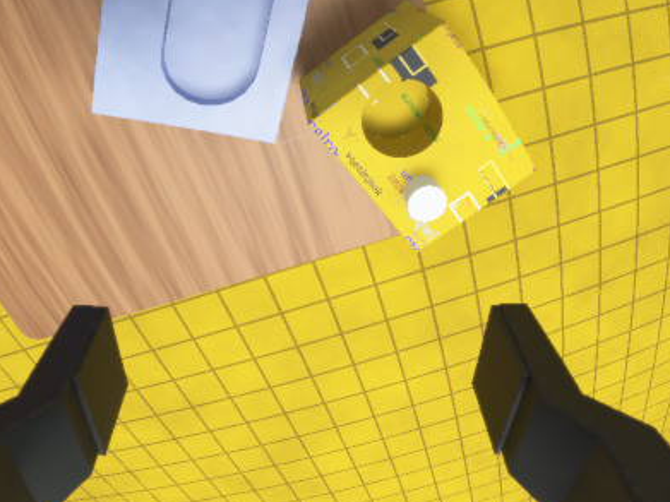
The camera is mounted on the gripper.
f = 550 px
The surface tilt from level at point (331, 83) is 90°.
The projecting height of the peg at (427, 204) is 0.4 inches.
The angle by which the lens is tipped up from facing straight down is 34°.
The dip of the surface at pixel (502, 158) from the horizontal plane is 0°.
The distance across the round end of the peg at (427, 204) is 0.6 inches.
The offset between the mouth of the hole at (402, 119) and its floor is 0.9 inches.
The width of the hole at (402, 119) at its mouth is 1.3 inches.
